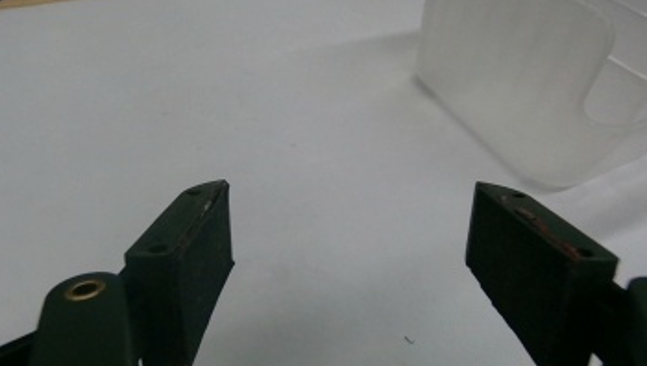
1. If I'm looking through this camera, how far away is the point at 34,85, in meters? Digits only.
0.254
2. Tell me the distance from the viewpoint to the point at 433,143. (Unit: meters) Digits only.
0.240
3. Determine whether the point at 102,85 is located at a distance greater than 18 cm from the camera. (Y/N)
Y
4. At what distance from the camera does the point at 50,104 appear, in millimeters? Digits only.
243
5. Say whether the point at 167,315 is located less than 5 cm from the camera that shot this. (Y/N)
N
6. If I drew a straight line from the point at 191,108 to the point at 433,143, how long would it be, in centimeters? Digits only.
15.0
